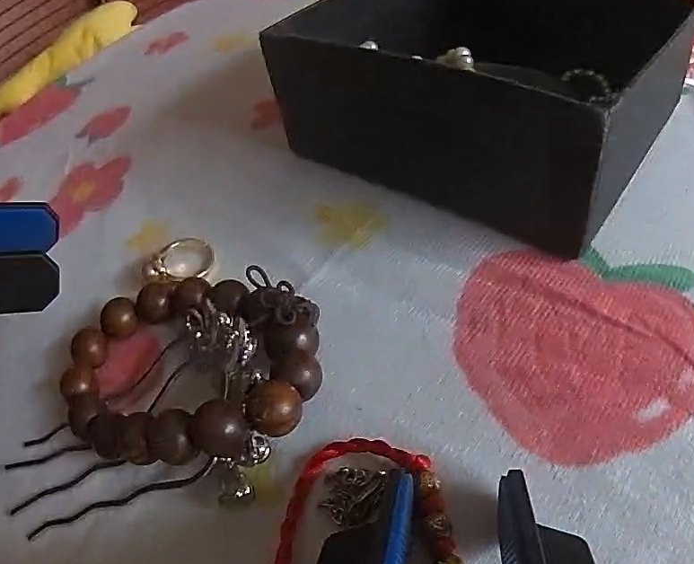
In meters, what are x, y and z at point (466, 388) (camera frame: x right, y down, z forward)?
(0.031, 0.028, 0.140)

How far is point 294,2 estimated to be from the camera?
363mm

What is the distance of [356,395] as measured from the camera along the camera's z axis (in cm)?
14.5

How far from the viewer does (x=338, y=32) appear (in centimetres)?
21.1

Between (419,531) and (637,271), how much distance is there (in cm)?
10.4

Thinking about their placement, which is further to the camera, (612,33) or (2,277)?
(612,33)

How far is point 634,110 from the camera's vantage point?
140 millimetres

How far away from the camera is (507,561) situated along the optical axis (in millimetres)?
94

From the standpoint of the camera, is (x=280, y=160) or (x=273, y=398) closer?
(x=273, y=398)

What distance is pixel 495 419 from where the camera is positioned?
0.434 ft

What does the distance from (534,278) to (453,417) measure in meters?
0.052

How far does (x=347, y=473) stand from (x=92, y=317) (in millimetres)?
113

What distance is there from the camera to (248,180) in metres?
0.218

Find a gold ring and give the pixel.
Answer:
[183, 260]

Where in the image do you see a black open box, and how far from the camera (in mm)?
(478,96), 143 mm

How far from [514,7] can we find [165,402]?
224 mm

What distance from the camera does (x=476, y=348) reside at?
14.8 cm

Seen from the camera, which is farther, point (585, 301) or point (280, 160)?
point (280, 160)

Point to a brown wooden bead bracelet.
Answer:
[190,365]

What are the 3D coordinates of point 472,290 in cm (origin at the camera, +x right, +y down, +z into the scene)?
(3.7, 0.2, 16.1)
